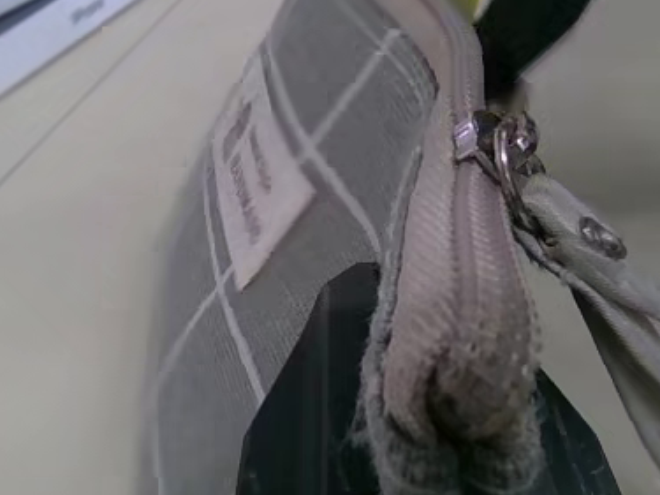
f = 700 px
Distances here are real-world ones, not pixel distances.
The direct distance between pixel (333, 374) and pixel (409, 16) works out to 72 mm.
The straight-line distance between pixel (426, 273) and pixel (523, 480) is 19 mm.
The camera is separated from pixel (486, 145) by 79 mm.
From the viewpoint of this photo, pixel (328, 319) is 77 mm away.
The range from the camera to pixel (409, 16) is 117 mm.
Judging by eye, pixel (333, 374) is 70 mm from the camera.
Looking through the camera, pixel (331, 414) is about 66 mm away.
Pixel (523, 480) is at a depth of 59 mm.
